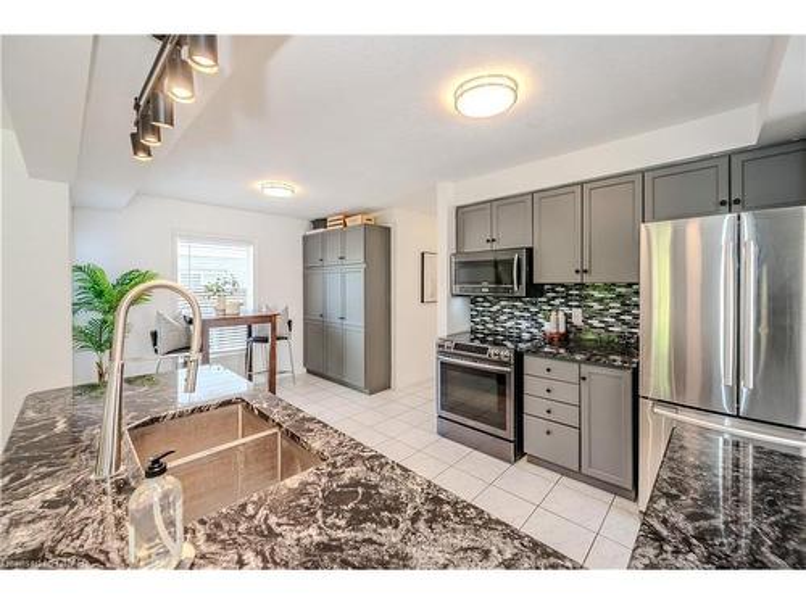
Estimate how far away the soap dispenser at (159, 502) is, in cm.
61.5
